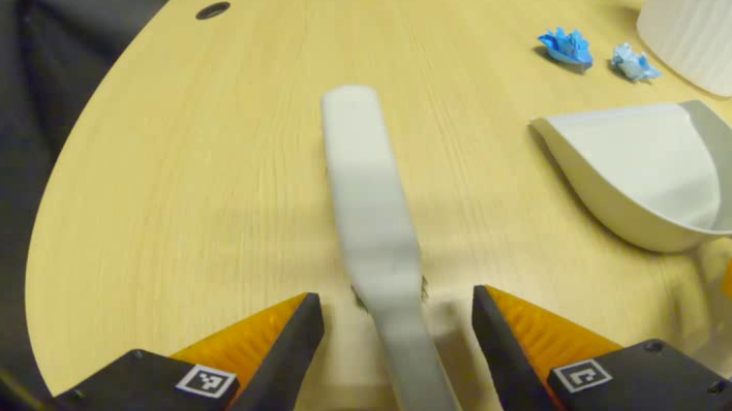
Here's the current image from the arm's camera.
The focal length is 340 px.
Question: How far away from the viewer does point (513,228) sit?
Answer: 20.3 centimetres

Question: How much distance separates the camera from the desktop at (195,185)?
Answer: 24.0 centimetres

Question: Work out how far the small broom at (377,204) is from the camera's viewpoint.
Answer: 15.8 centimetres

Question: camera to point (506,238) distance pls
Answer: 20.1 centimetres

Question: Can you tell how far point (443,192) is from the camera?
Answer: 22.0 centimetres

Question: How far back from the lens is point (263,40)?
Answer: 31.9 centimetres

